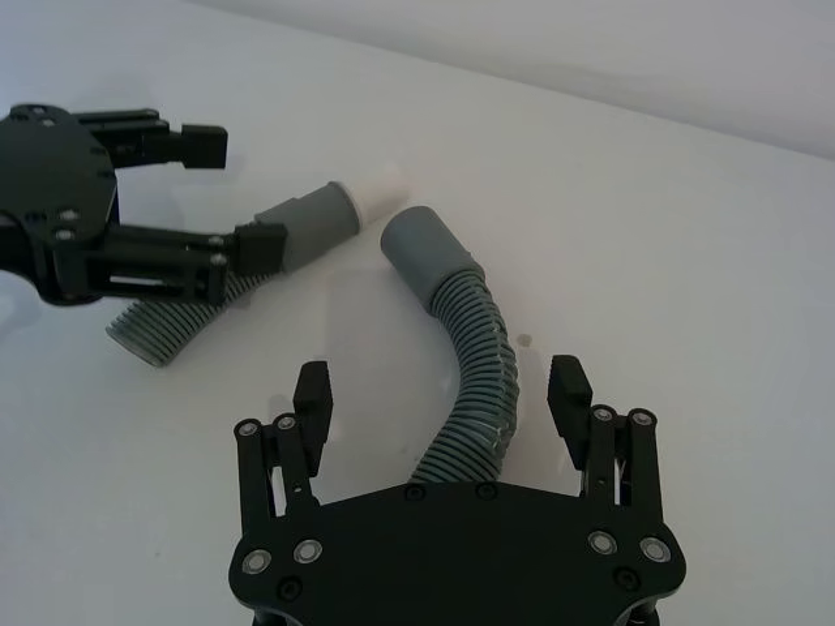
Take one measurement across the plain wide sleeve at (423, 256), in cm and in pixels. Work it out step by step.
Physical span ≈ 2.6 cm
Edge pixels: (399, 275), (452, 234)
Span in pixels = sqrt((452 - 399)^2 + (275 - 234)^2) = 67 px
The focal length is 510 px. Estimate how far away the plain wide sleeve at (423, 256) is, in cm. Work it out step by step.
Depth = focal length * physical span / span in pixels = 510 * 2.6 / 67 = 19.8 cm
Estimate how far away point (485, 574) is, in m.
0.096
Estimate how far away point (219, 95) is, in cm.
29.1
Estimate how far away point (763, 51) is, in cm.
25.3
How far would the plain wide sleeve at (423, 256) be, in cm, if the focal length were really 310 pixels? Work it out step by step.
Depth = focal length * physical span / span in pixels = 310 * 2.6 / 67 = 12.0 cm
